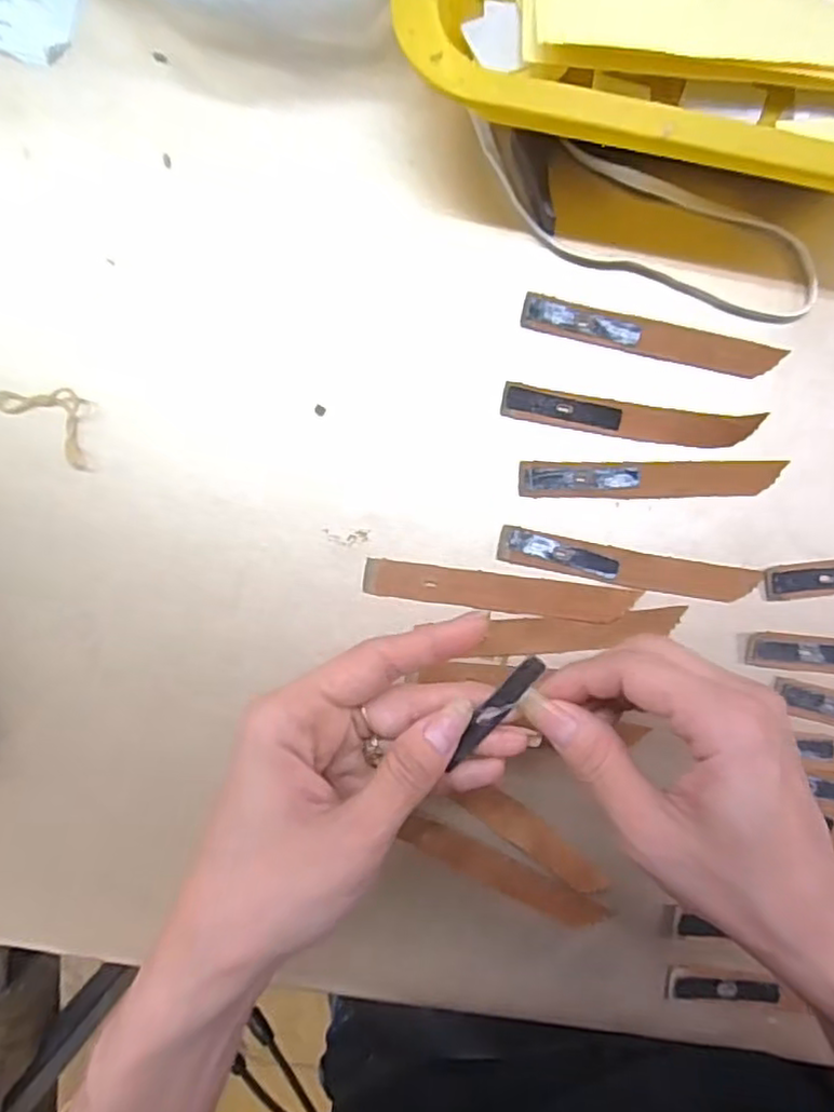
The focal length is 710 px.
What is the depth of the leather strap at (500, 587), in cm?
32.8
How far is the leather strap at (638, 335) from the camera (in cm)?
33.1
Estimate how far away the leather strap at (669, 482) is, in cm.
33.1
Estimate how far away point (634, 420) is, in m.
0.327
